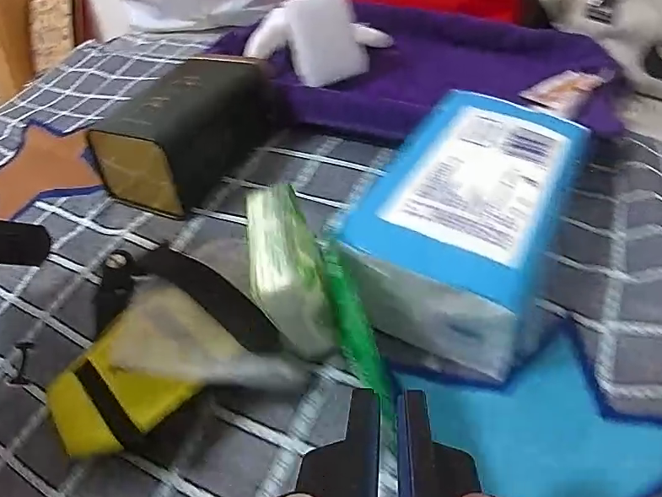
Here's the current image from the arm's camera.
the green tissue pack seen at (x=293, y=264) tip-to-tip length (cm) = 8.1
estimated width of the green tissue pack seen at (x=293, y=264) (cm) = 3.4
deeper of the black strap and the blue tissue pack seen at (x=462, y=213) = blue tissue pack
